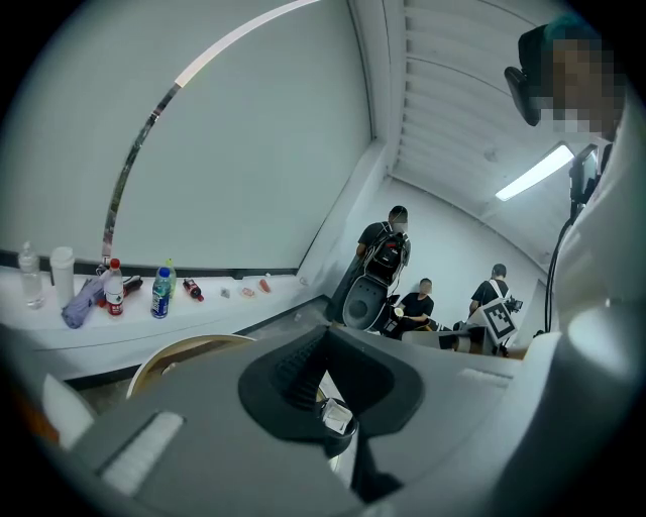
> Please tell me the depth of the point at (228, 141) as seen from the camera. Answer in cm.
The range from the camera to the point at (228, 141) is 53 cm.
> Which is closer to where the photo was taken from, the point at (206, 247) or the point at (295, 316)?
Of the two, the point at (206, 247) and the point at (295, 316), the one nearest the camera is the point at (206, 247).
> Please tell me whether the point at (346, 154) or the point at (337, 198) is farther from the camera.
For the point at (346, 154) versus the point at (337, 198), the deeper object is the point at (337, 198).
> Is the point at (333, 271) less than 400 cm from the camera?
yes
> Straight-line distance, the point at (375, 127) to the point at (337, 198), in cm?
Measured point to point, the point at (375, 127) and the point at (337, 198) are 110 cm apart.
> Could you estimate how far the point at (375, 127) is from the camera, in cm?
The camera sees the point at (375, 127) at a depth of 159 cm.
